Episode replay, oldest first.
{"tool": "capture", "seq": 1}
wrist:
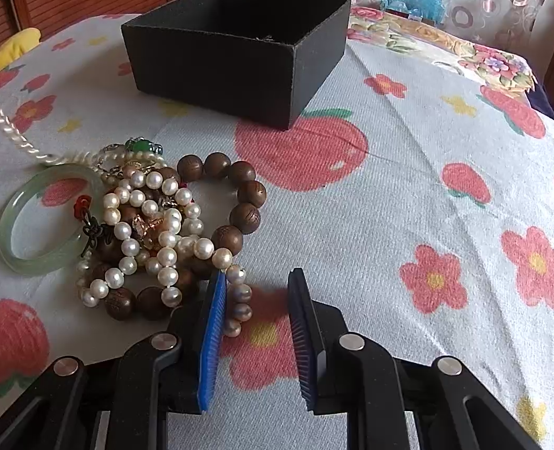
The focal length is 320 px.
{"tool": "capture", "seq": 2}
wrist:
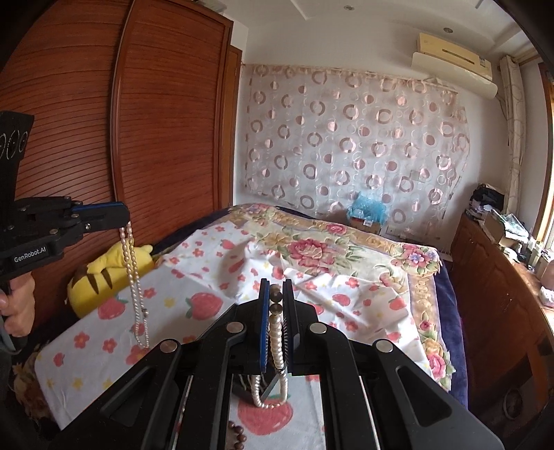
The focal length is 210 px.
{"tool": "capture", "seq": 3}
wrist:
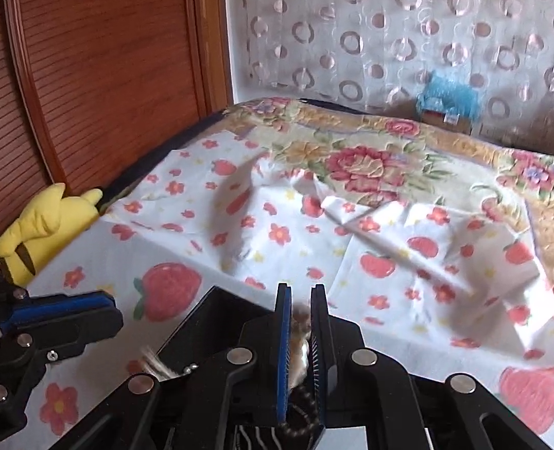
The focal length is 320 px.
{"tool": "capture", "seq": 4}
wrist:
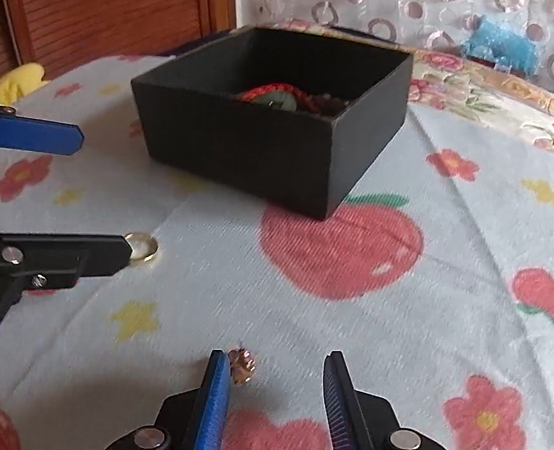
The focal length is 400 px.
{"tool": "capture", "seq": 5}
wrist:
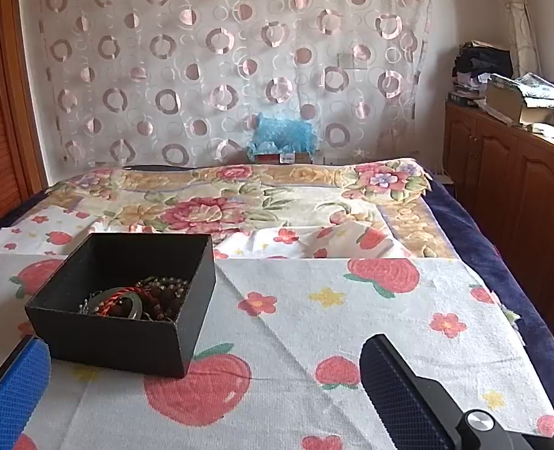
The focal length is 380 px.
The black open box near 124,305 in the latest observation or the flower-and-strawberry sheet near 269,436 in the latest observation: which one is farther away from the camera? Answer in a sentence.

Between the black open box near 124,305 in the latest observation and the flower-and-strawberry sheet near 269,436 in the latest observation, the greater distance from the camera belongs to the black open box.

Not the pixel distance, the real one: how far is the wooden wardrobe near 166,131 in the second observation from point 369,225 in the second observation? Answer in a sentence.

Measured in 3D, the distance from the wooden wardrobe near 166,131 in the second observation to point 369,225 in the second observation is 167.6 centimeters.

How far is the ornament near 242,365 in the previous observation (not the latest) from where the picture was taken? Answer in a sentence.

The depth of the ornament near 242,365 in the previous observation (not the latest) is 13.2 centimeters.

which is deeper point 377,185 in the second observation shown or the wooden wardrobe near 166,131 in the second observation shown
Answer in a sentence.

Comparing the wooden wardrobe near 166,131 in the second observation shown and point 377,185 in the second observation shown, the more distant object is point 377,185 in the second observation shown.

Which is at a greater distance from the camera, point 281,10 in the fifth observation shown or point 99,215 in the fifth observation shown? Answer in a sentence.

Of point 281,10 in the fifth observation shown and point 99,215 in the fifth observation shown, the camera is farther from point 281,10 in the fifth observation shown.

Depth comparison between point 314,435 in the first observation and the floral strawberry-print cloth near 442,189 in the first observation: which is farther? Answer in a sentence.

Out of point 314,435 in the first observation and the floral strawberry-print cloth near 442,189 in the first observation, the one further from the camera is the floral strawberry-print cloth near 442,189 in the first observation.

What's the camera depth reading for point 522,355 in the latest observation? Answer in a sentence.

Point 522,355 in the latest observation has a depth from the camera of 26.8 centimeters.

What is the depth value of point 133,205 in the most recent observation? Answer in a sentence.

Point 133,205 in the most recent observation is at a depth of 125.7 centimeters.

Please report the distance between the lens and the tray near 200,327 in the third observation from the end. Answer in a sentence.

Looking through the camera, the tray near 200,327 in the third observation from the end is about 24.5 centimeters away.

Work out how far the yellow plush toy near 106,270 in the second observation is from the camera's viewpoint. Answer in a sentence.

As far as I can tell, the yellow plush toy near 106,270 in the second observation is 55.4 centimeters from the camera.

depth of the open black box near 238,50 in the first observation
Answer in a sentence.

The distance from the camera to the open black box near 238,50 in the first observation is 15.6 centimeters.

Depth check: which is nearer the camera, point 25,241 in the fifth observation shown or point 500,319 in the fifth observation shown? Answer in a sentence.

Comparing point 25,241 in the fifth observation shown and point 500,319 in the fifth observation shown, the smaller distance from the camera belongs to point 500,319 in the fifth observation shown.

